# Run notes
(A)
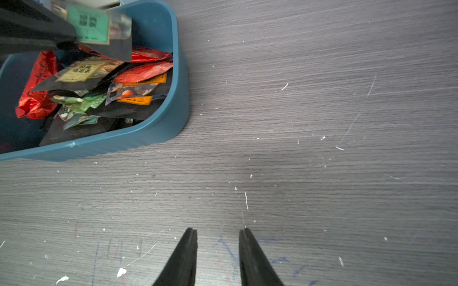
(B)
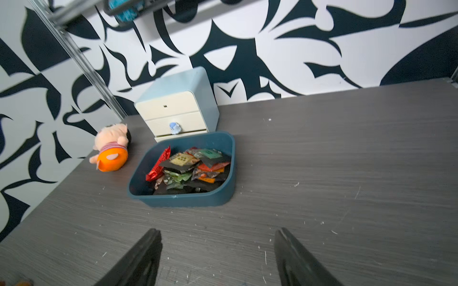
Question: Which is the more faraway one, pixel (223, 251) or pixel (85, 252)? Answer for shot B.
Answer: Pixel (85, 252).

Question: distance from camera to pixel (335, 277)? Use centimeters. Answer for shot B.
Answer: Approximately 21.0 cm.

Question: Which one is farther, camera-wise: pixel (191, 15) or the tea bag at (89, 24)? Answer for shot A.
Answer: Pixel (191, 15).

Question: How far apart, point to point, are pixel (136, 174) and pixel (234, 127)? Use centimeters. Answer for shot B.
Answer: Approximately 29.1 cm.

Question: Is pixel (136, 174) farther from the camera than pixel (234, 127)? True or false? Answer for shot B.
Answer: False.

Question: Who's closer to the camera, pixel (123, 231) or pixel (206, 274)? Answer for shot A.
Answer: Pixel (206, 274).

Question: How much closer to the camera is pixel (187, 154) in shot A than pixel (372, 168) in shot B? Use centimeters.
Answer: 9.3 cm.

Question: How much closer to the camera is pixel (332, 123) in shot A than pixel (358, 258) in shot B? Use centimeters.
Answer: 4.1 cm.

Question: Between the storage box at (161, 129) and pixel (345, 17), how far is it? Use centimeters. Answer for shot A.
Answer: Approximately 26.8 cm.

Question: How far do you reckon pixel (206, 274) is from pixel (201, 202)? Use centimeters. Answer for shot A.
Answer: Approximately 6.3 cm.

